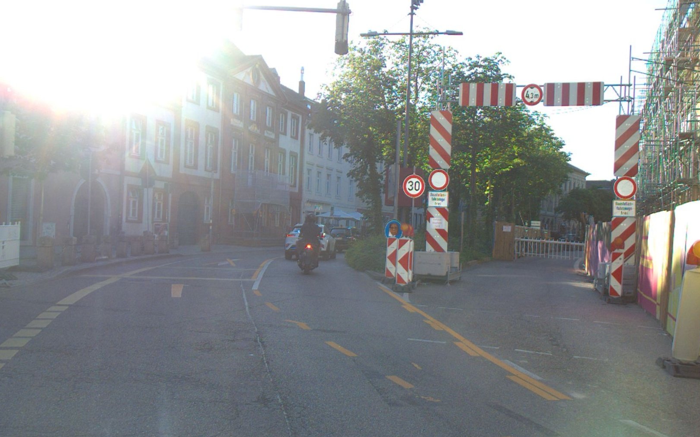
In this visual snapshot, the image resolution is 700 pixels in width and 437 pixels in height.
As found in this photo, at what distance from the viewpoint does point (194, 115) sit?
4379cm

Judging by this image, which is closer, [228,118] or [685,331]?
[685,331]

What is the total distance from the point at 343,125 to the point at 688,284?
27.9 metres

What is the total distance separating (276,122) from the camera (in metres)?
54.7

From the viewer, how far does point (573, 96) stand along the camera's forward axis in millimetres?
19045

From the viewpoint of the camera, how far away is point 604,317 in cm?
1243

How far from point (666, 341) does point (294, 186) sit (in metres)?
50.2

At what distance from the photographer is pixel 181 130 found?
139 ft

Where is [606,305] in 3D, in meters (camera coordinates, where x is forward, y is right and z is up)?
(14.73, 5.44, -1.76)

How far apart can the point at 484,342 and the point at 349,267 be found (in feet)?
44.8

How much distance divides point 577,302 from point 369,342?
25.3ft

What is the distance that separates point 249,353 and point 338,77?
1160 inches

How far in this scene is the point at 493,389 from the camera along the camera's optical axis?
20.7 feet

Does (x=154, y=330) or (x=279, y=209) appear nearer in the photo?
(x=154, y=330)

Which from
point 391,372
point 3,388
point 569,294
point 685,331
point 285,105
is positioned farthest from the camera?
point 285,105

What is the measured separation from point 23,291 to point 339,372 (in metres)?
8.20

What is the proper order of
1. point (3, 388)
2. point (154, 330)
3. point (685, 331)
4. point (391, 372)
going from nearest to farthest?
point (3, 388)
point (391, 372)
point (685, 331)
point (154, 330)

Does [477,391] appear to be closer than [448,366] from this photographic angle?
Yes

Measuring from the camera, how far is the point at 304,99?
62.1 meters

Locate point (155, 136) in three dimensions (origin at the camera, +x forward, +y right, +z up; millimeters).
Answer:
(39790, -11011, 4441)

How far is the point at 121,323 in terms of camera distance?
31.5ft

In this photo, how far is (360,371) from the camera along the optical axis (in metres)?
6.97

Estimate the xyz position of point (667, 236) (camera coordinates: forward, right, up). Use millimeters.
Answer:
(12772, 5852, -320)
